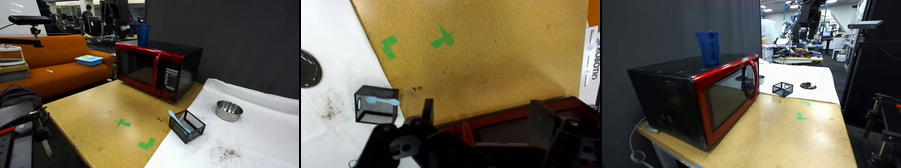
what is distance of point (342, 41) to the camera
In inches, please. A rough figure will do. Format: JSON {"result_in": 19}
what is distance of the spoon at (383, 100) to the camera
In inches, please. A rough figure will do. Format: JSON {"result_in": 20}
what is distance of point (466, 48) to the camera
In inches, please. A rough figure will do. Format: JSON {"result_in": 20}
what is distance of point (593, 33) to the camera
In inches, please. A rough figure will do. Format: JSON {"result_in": 22}
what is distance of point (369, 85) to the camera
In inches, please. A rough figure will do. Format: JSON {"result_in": 21}
